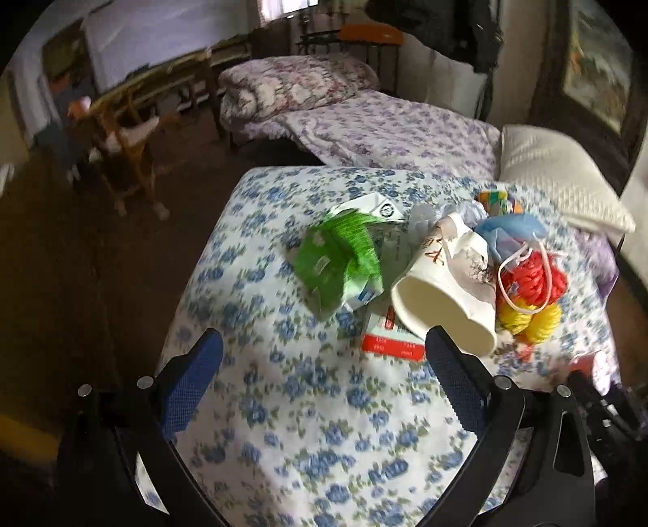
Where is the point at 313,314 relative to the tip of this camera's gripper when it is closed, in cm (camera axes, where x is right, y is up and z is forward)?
(-0.9, -0.8, 6.4)

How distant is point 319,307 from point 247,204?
158 mm

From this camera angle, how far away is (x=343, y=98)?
1105mm

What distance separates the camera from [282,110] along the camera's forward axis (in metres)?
0.945

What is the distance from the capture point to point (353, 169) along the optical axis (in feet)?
1.025

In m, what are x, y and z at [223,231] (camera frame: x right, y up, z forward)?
(-0.110, 0.031, 0.255)

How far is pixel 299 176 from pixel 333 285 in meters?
0.197

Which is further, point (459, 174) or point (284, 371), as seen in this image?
point (459, 174)

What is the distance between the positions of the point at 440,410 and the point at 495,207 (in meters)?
0.217

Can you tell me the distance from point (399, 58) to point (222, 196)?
1.437m

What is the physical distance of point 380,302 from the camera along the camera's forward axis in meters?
0.170

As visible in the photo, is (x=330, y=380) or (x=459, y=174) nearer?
(x=330, y=380)

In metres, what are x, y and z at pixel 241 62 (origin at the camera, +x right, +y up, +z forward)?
(-1.076, 2.565, 2.355)

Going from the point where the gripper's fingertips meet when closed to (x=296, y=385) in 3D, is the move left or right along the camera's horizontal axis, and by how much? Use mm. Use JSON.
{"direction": "left", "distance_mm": 20}

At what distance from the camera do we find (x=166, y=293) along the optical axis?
0.830 meters

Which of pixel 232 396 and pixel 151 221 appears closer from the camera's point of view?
pixel 232 396

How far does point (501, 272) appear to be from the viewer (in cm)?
15.5

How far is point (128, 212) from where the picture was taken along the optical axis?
45.54 inches

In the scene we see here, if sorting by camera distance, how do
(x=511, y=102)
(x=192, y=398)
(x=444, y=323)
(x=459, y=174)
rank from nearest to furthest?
(x=192, y=398) → (x=444, y=323) → (x=459, y=174) → (x=511, y=102)

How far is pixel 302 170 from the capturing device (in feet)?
1.039

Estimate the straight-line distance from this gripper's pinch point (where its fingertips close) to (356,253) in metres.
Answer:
0.043

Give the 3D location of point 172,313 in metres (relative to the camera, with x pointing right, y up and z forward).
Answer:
(-0.560, -0.198, 0.779)

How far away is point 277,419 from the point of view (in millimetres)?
144

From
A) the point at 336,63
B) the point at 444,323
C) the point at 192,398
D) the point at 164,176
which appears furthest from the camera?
the point at 164,176

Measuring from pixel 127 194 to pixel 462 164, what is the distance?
5.419 ft

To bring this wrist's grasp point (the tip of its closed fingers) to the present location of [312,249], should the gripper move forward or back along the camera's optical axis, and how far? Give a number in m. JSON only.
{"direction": "forward", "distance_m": 0.044}

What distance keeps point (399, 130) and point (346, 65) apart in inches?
24.45
